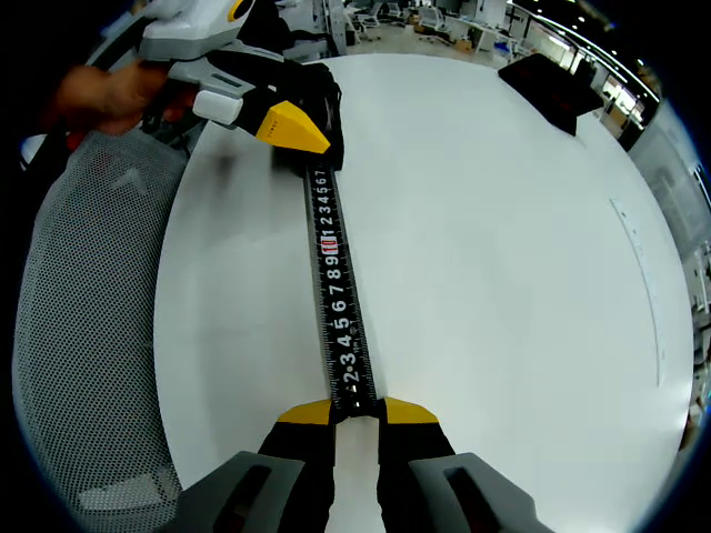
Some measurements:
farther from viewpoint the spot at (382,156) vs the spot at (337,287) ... The spot at (382,156).
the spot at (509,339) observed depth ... 5in.
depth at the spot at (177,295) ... 6in.
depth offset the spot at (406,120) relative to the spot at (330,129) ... 2in.
